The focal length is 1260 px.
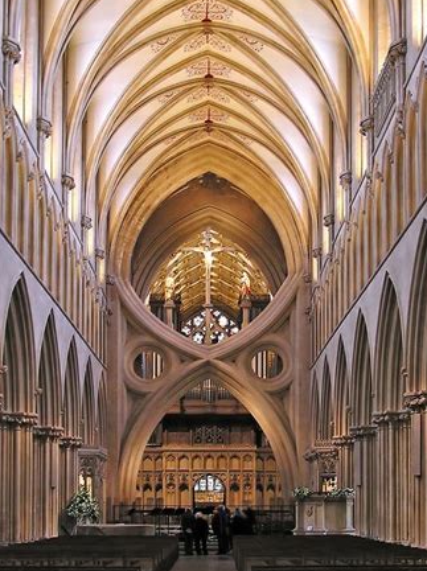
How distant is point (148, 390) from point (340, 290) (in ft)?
44.7

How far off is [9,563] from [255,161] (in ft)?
109

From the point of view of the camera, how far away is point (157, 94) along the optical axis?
149 feet

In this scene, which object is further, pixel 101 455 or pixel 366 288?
pixel 101 455

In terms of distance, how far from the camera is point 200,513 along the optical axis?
43117mm

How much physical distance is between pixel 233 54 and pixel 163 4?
5165 millimetres

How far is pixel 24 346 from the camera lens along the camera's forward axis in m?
31.0

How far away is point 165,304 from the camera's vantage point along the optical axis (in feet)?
225

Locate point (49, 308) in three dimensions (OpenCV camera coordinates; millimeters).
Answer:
(-4533, 640, 34714)

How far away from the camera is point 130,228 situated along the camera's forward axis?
52.5m

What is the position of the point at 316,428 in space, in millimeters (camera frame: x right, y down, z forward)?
(4061, 5650, 49459)

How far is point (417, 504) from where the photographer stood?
2669 centimetres

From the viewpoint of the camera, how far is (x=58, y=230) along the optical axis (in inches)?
1456

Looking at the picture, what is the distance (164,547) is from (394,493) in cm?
582

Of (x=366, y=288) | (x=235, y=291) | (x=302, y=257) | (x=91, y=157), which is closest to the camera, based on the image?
(x=366, y=288)

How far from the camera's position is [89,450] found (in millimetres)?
45240

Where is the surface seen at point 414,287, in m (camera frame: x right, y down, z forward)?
(4.13, 0.04, 25.87)

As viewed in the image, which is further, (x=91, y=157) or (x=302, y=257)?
(x=302, y=257)

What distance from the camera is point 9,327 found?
3022 centimetres

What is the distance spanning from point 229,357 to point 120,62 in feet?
50.7

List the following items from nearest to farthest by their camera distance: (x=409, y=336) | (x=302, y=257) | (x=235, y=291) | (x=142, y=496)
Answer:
1. (x=409, y=336)
2. (x=302, y=257)
3. (x=142, y=496)
4. (x=235, y=291)

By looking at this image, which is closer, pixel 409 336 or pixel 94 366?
pixel 409 336

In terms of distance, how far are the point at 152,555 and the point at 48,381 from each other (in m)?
13.1
